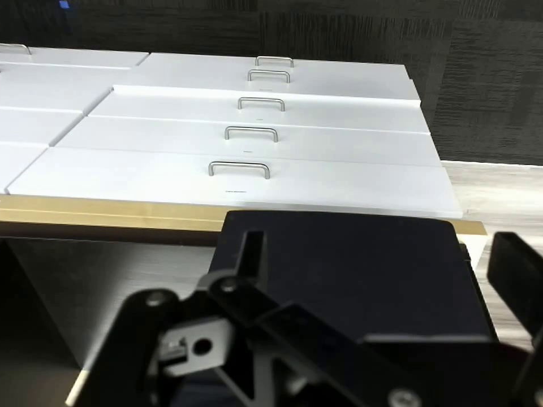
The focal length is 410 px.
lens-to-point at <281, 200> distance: 70.5 centimetres
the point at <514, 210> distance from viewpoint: 169.7 centimetres
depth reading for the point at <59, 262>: 71.7 centimetres
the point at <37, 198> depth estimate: 73.0 centimetres
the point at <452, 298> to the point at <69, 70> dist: 120.1 centimetres
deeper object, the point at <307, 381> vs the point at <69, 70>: the point at <69, 70>
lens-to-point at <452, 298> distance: 46.5 centimetres
